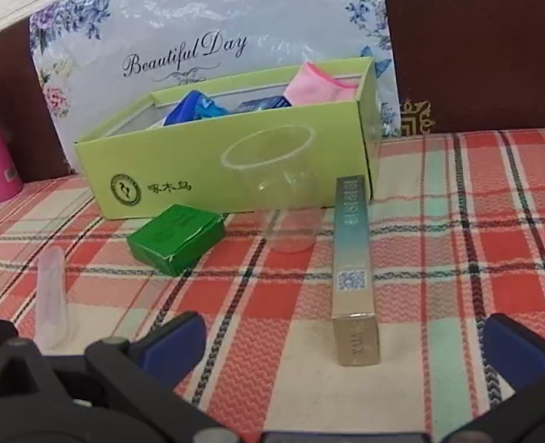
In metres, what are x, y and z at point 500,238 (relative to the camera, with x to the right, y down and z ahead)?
(0.158, 0.013, 0.273)

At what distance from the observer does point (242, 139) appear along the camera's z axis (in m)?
0.32

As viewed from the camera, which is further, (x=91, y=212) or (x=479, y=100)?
(x=91, y=212)

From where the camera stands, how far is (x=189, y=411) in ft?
0.22

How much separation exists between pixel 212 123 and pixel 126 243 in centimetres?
13.8

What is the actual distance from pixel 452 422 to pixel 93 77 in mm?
558

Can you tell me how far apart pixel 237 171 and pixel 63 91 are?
0.42 meters

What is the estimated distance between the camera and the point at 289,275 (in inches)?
11.70

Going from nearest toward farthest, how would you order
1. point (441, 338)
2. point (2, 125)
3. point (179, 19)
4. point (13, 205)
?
point (441, 338)
point (179, 19)
point (13, 205)
point (2, 125)

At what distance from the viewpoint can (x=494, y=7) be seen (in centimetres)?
36.4

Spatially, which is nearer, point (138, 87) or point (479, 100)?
point (479, 100)

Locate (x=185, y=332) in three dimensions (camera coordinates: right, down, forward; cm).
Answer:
(-2.5, 3.1, 11.9)

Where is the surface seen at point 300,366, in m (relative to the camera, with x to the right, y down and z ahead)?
(0.013, 0.079, 0.228)

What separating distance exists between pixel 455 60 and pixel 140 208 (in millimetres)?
356

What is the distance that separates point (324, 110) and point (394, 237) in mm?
106

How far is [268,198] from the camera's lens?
0.956 ft

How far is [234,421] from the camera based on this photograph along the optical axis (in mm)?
205

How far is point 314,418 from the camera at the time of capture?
0.20 meters

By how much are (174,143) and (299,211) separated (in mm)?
130

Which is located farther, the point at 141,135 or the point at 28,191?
the point at 28,191

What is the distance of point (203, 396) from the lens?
22.3cm

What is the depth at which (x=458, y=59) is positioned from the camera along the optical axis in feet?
1.33

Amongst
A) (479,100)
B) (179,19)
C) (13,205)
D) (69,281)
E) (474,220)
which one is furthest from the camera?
(13,205)
